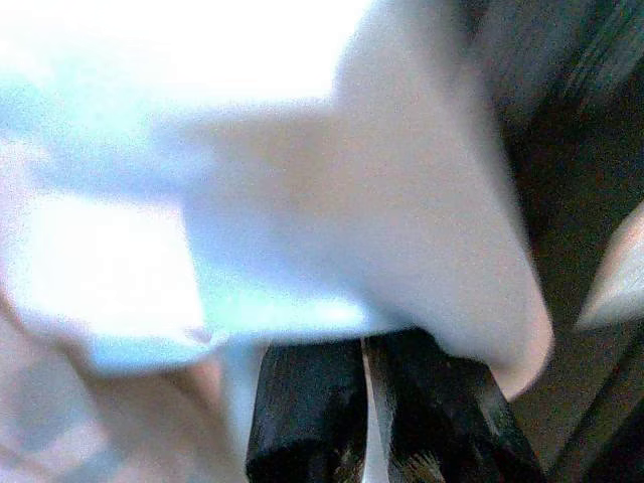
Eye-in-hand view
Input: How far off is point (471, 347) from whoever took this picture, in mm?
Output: The camera is 62 mm from point (471, 347).
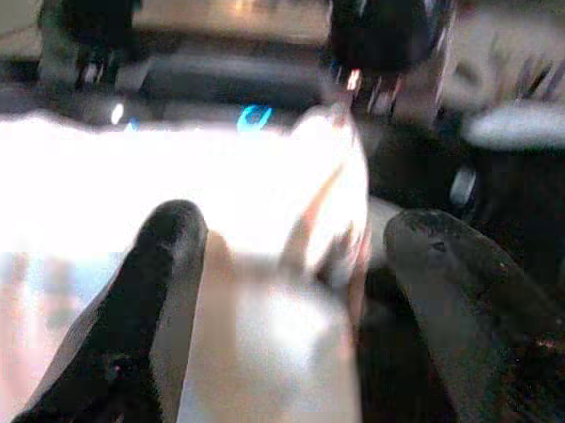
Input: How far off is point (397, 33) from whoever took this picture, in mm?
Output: The camera is 426 mm from point (397, 33).
